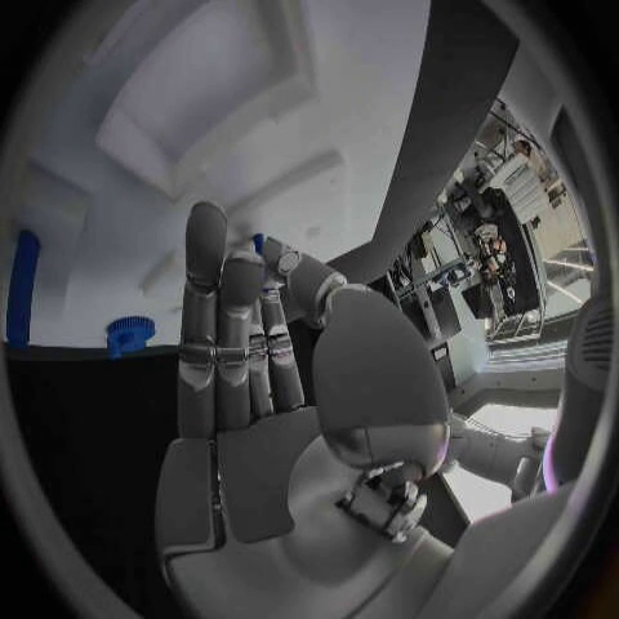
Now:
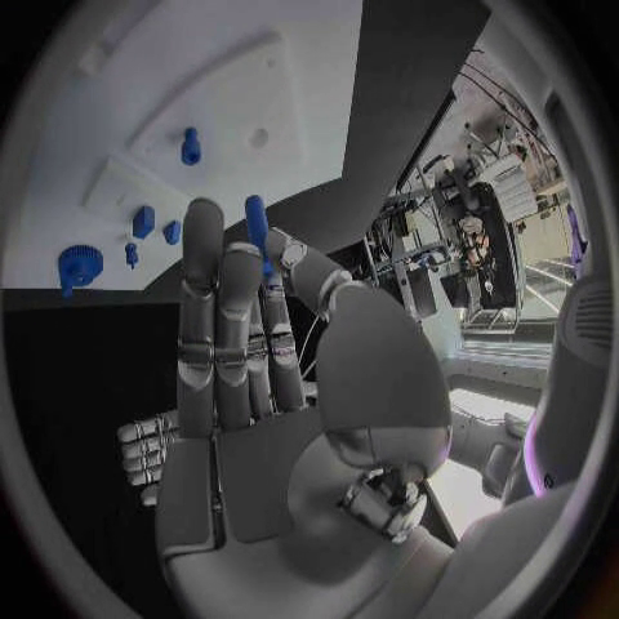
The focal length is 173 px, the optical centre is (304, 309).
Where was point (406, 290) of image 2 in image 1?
[429, 312]
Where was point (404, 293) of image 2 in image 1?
[427, 315]
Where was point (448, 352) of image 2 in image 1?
[475, 367]
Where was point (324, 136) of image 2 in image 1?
[363, 219]
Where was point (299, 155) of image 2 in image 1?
[341, 236]
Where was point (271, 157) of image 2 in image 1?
[319, 242]
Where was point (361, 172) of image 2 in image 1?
[389, 232]
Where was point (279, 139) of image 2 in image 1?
[327, 230]
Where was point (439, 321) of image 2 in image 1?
[464, 337]
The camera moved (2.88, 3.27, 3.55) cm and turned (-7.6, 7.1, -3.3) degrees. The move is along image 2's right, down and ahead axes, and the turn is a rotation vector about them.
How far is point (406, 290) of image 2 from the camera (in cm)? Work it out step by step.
Same point in image 1: (429, 312)
Lens distortion: too large to triangulate
Depth ≈ 113.4 cm
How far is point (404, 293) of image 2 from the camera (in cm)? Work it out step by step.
Same point in image 1: (427, 315)
Lens distortion: too large to triangulate
Depth ≈ 114.6 cm
